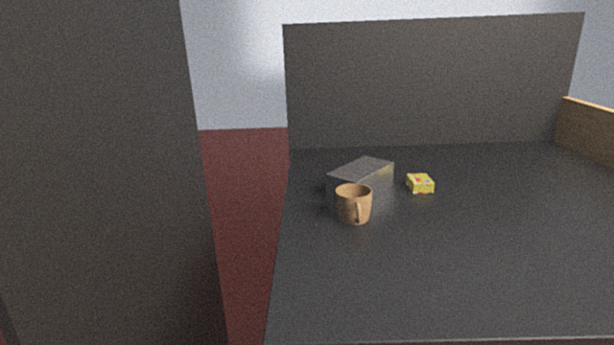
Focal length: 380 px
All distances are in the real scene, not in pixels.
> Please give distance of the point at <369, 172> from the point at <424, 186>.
approximately 15 centimeters
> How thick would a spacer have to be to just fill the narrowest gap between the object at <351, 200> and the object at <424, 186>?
approximately 17 centimeters
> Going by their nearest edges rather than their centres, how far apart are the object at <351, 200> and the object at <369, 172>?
approximately 1 centimeter
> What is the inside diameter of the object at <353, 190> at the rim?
approximately 8 centimeters
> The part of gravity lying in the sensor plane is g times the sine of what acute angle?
approximately 69°
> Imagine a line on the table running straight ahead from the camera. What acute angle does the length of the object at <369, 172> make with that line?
approximately 42°
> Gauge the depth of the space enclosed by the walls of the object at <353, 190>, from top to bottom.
approximately 7 centimeters
